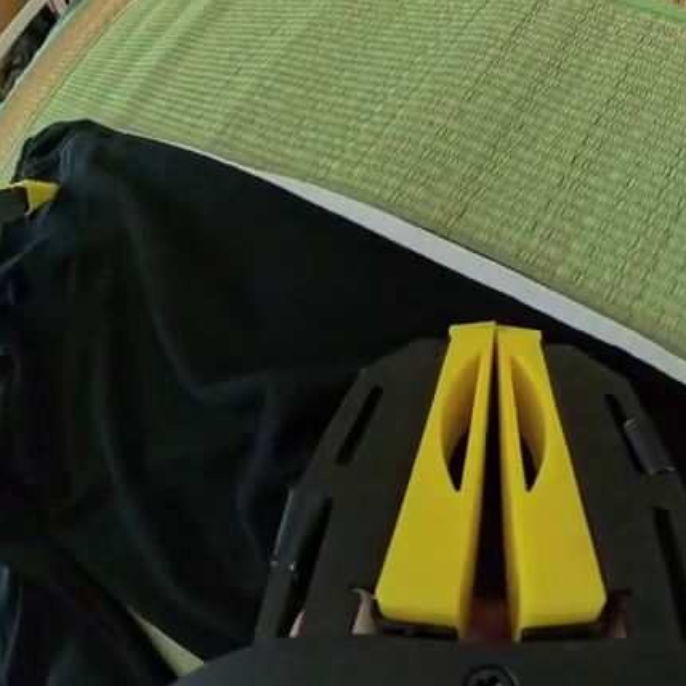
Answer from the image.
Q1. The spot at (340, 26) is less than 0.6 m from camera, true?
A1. yes

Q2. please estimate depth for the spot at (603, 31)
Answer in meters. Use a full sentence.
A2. The spot at (603, 31) is at a depth of 0.186 m.

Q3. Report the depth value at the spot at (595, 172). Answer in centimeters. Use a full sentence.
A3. In camera coordinates, the spot at (595, 172) has a depth of 17.1 cm.

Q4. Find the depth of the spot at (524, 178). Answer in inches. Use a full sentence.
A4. In camera coordinates, the spot at (524, 178) has a depth of 7.3 in.

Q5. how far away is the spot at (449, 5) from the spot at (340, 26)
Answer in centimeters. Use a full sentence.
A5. As the crow flies, the spot at (340, 26) to the spot at (449, 5) is 7.7 cm.

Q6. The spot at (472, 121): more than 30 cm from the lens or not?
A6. no

